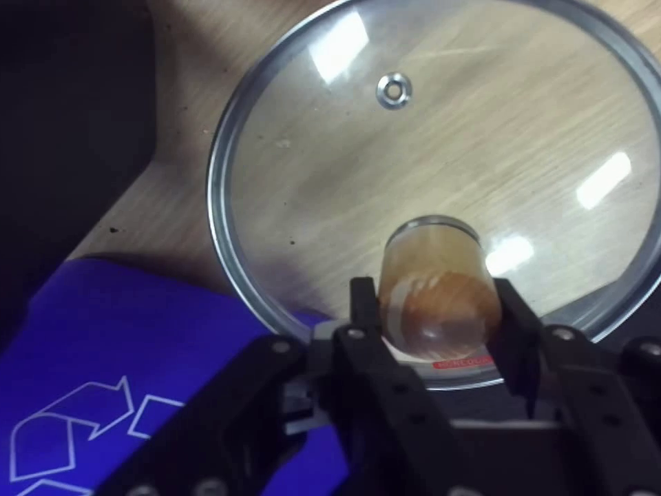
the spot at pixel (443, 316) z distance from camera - 0.14 m
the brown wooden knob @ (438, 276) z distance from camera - 0.15 m
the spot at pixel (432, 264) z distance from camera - 0.15 m
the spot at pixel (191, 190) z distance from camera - 0.31 m
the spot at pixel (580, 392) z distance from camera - 0.10 m
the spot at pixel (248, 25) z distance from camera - 0.25 m
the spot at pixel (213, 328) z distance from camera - 0.30 m
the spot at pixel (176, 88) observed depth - 0.28 m
